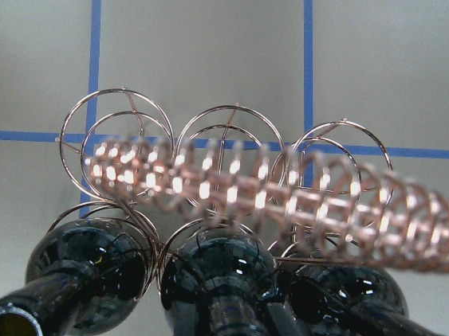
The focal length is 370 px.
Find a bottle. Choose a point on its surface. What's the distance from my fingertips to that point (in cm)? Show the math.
Where the fingertips would meet: pixel (231, 327), depth ≈ 16.0 cm
Bottle: pixel (88, 270), depth ≈ 19.6 cm
Ahead = object depth - fingertip depth = 19.6 - 16.0 = 3.6 cm
Right of the fingertips ≈ -7.3 cm
Down from the fingertips ≈ -1.7 cm
Straight-line distance = √(ahead² + right² + down²) = √(3.6² + (-7.3)² + (-1.7)²) = 8.3 cm
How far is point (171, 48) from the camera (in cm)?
40.4
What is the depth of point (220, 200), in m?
0.07
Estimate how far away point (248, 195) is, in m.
0.07
